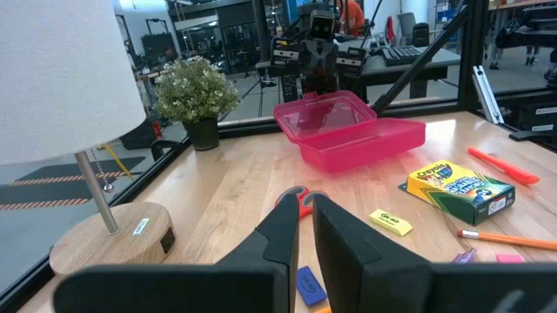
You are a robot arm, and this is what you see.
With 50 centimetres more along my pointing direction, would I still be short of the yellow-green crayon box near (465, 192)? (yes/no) No.
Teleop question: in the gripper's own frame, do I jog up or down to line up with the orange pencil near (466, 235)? Down.
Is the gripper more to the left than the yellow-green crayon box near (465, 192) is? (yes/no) Yes.
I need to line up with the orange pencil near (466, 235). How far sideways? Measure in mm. Right 194 millimetres.
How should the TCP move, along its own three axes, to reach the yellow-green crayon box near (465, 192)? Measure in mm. Right 216 millimetres, down 100 millimetres and forward 213 millimetres.
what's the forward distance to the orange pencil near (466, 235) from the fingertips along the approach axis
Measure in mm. 164 millimetres.
